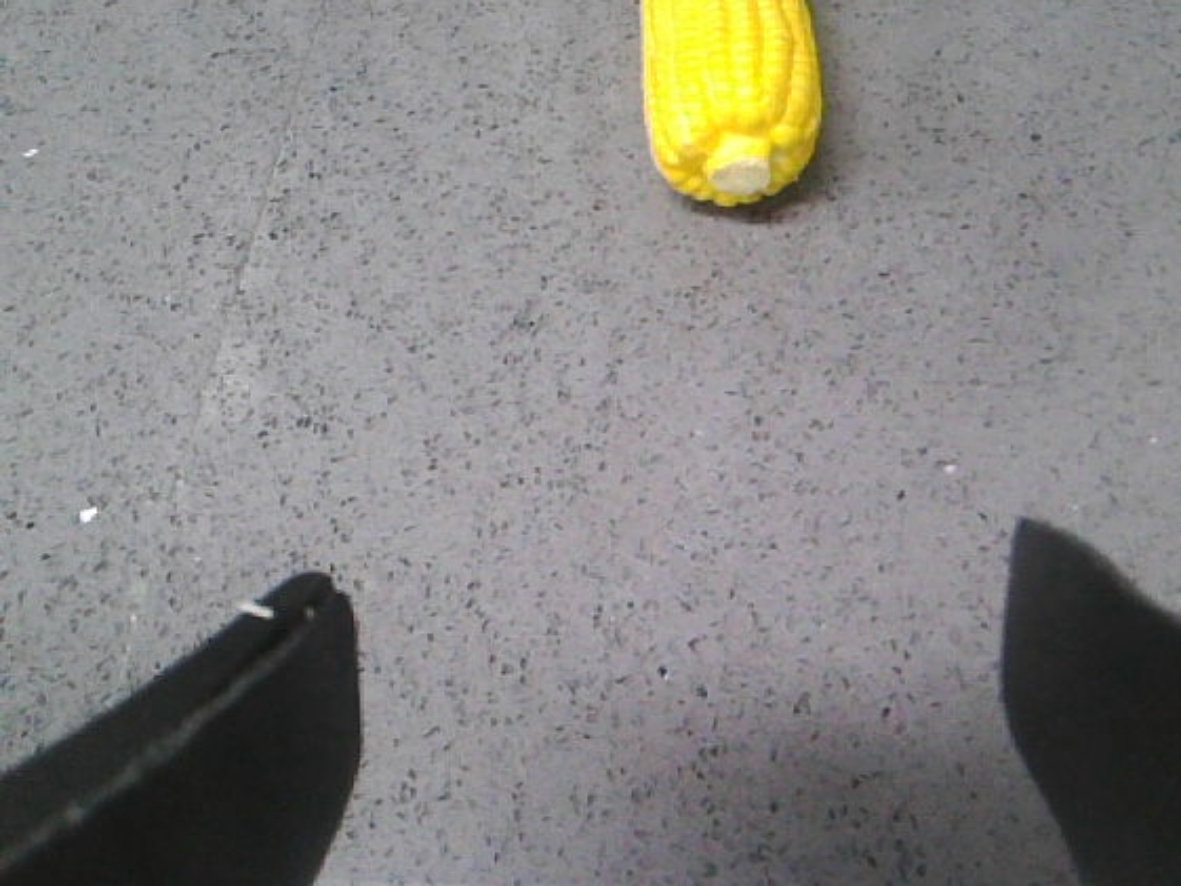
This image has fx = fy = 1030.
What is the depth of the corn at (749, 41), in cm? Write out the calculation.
Real span ≈ 5.0 cm
Opposite edges: (643, 41), (813, 41)
Apparent span = 813 - 643 = 170 px
Distance from the camera = focal length × real span / apparent span = 1030 × 5.0 / 170 = 30.3 cm
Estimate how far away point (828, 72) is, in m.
0.342
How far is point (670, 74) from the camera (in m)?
0.291
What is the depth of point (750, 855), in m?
0.222
